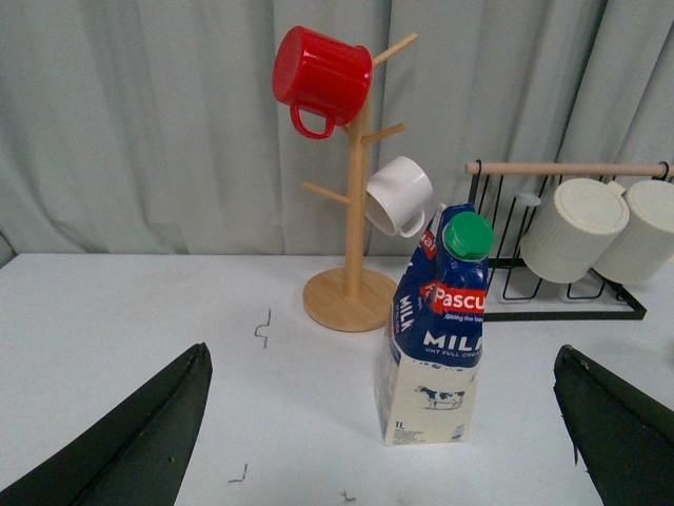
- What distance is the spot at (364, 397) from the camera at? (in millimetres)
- 411 mm.
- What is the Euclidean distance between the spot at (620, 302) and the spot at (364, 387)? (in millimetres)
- 366 mm.
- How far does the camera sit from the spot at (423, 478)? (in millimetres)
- 341 mm.
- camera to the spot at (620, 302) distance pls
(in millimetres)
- 539 mm.
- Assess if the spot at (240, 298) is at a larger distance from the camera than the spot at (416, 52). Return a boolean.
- True
